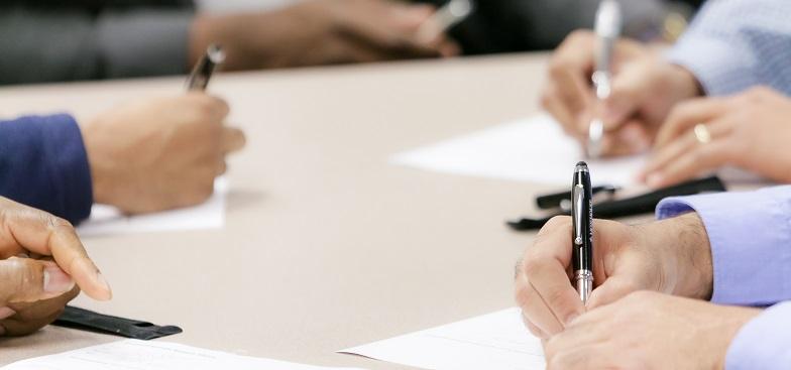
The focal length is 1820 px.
What depth would a depth sensor at the camera report for the pen clip at pixel (578, 212)? Answer: 1.24 m
How long is the pen clip at pixel (578, 212) please? Answer: 0.04 m
How far does the camera sit from the paper on table at pixel (518, 154)? Answer: 1.79 m
The black pen at pixel (582, 231) — depth? Answer: 1.24 m
